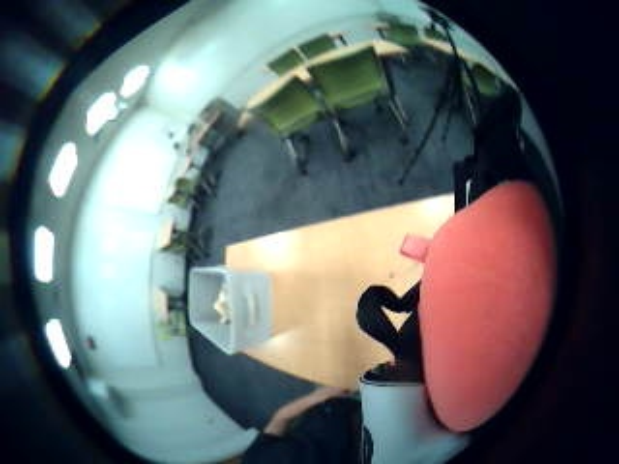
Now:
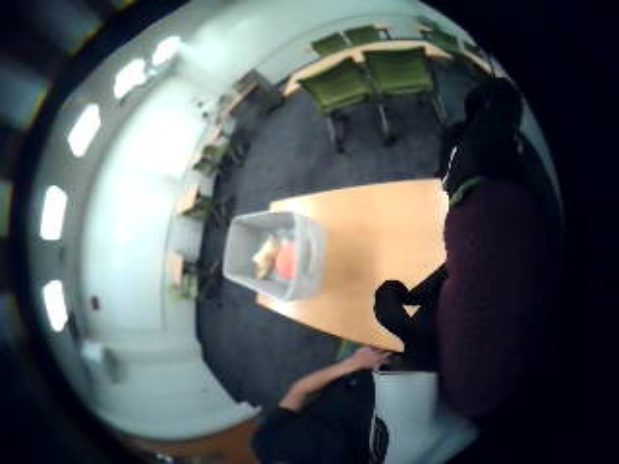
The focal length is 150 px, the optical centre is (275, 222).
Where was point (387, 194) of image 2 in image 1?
[328, 237]
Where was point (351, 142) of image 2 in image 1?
[312, 162]
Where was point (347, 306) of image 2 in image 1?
[298, 350]
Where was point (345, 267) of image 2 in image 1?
[292, 314]
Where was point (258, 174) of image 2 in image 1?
[230, 204]
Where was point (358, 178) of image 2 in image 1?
[323, 199]
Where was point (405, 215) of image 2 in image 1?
[347, 259]
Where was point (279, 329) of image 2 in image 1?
hidden
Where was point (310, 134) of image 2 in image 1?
[275, 158]
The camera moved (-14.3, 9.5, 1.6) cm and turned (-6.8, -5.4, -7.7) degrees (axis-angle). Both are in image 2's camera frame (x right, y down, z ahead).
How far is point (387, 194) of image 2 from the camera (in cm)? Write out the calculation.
Match in image 1: (328, 237)
Lens distortion: too large to triangulate
Depth ≈ 35.5 cm
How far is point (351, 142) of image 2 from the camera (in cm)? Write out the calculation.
Match in image 1: (312, 162)
Lens distortion: too large to triangulate
Depth ≈ 118.7 cm
